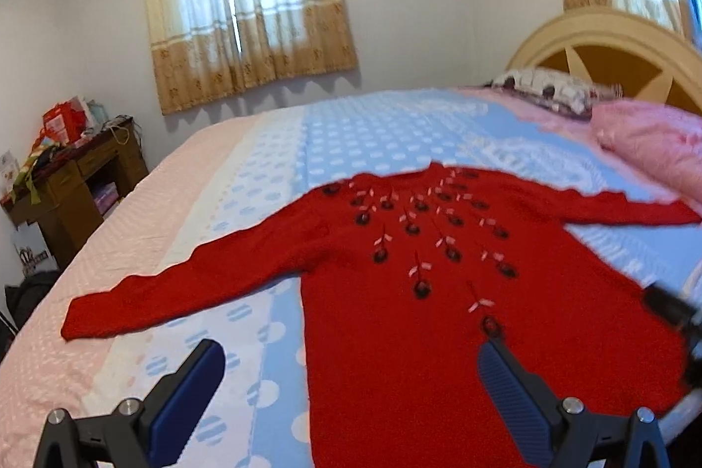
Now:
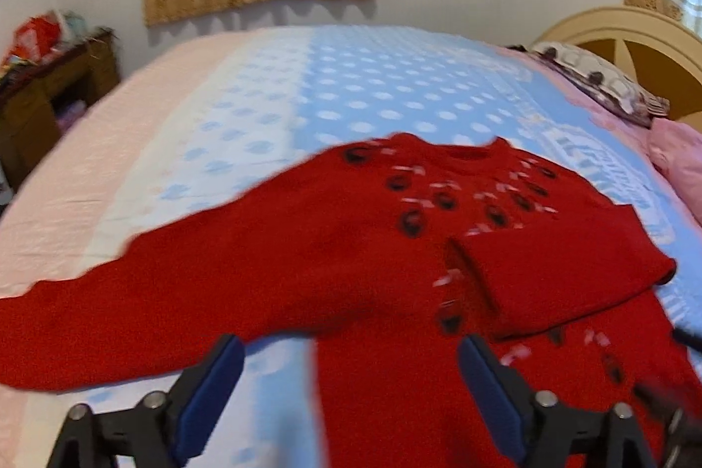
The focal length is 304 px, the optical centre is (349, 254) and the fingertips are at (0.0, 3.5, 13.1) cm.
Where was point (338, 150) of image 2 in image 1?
[319, 189]
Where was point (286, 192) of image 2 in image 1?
[287, 215]
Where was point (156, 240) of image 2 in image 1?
[211, 247]
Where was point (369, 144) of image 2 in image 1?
[338, 183]
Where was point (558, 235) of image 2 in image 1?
[471, 208]
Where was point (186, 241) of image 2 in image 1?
[230, 245]
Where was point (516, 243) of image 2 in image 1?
[437, 219]
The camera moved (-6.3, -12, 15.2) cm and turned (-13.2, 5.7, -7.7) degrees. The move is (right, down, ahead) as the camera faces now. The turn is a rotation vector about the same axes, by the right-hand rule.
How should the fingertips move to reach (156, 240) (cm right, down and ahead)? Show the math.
Same point in image 1: (211, 247)
Lens distortion: large, but it mostly cancels out here
Without the rotation = (211, 247) rotated by (13.2, -5.7, 7.7) degrees = (173, 150)
Shift in y = 150 - 240 = -90 px
Pixels from centre = 150 - 254 = -104 px
Depth = (focal length * move down - pixels from centre * move ahead) / shift = (304 * (-12) - (-104) * 15.2) / (-90) = (-3648 - (-1580.8)) / (-90) = -2067.2 / (-90) = 23.0 cm
Right of the camera ~ -17.1 cm
Down from the camera ~ -1.2 cm
Offset = (right, down, depth) - fingertips = (-17.1, -1.2, 23.0) - (0.0, 3.5, 13.1) = (-17.1, -4.7, 9.9) cm
Between the fingers? no
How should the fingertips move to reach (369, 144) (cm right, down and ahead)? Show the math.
Same point in image 1: (338, 183)
Lens distortion: small
Without the rotation = (338, 183) rotated by (13.2, -5.7, 7.7) degrees = (321, 100)
Shift in x = 321 - 369 = -48 px
Pixels from centre = 321 - 349 = -28 px
Depth = (focal length * move right - pixels from centre * move ahead) / shift = (304 * (-6.3) - (-28) * 15.2) / (-48) = (-1915.2 - (-425.6)) / (-48) = -1489.6 / (-48) = 31.0 cm
Right of the camera ~ 2.1 cm
Down from the camera ~ -11.8 cm
Offset = (right, down, depth) - fingertips = (2.1, -11.8, 31.0) - (0.0, 3.5, 13.1) = (2.1, -15.3, 17.9) cm
Between the fingers? no
